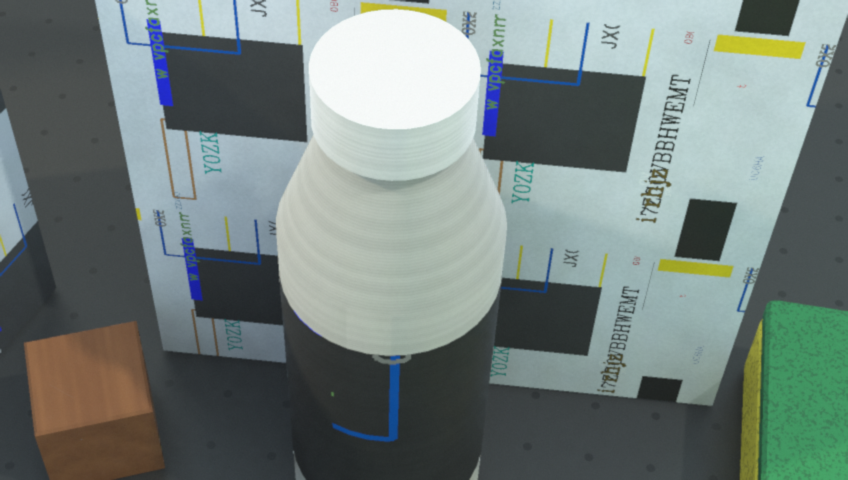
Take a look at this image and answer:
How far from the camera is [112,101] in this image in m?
0.430

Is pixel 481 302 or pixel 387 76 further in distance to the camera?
pixel 481 302

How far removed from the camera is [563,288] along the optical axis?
335 mm

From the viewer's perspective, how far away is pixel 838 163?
423 millimetres

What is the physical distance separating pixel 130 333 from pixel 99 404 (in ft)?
0.069

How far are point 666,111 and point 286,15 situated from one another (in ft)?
0.258

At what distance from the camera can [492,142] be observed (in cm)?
29.9

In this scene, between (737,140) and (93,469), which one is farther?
(93,469)

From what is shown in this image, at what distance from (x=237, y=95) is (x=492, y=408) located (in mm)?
116

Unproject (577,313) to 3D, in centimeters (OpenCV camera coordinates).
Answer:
(3.7, 1.8, 34.2)

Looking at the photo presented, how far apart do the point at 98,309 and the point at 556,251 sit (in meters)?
0.132

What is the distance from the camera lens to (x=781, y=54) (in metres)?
0.272

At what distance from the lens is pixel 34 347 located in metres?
0.340

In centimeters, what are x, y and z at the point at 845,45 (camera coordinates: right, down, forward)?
(13.6, -6.3, 45.6)

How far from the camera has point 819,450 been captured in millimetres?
326

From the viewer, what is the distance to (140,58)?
290 mm

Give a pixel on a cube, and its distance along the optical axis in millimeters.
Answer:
(93, 404), 330 millimeters

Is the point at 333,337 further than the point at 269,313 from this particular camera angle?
No
